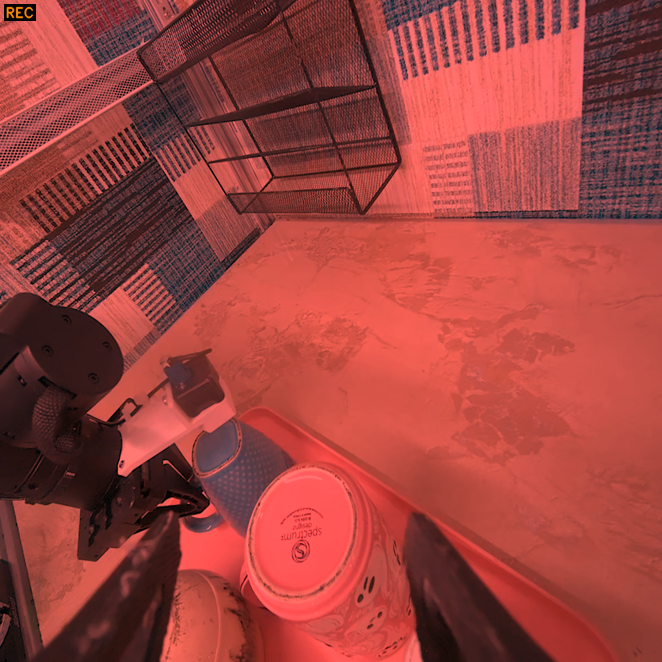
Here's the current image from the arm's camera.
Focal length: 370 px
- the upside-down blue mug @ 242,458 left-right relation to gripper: Left.
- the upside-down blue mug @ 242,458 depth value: 30.6 cm.
